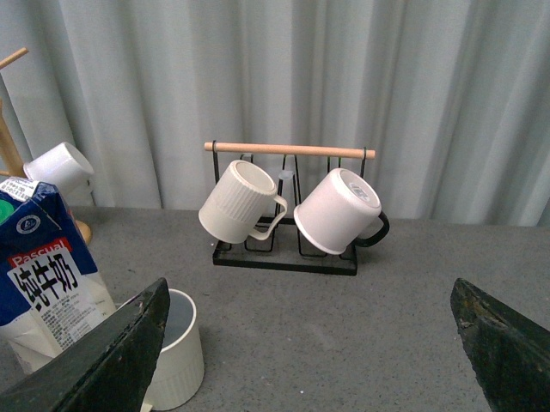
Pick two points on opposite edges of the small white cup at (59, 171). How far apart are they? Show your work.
Physical span ≈ 6.6 cm
Edge pixels: (48, 151), (70, 191)
Span in pixels = sqrt((70 - 48)^2 + (191 - 151)^2) = 46 px
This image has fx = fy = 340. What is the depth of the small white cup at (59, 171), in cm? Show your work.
Depth = focal length * physical span / span in pixels = 340 * 6.6 / 46 = 48.8 cm
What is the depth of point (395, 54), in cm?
56.5
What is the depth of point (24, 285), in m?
0.22
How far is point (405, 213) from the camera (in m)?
0.68
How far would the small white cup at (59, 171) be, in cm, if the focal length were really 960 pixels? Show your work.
Depth = focal length * physical span / span in pixels = 960 * 6.6 / 46 = 137.7 cm
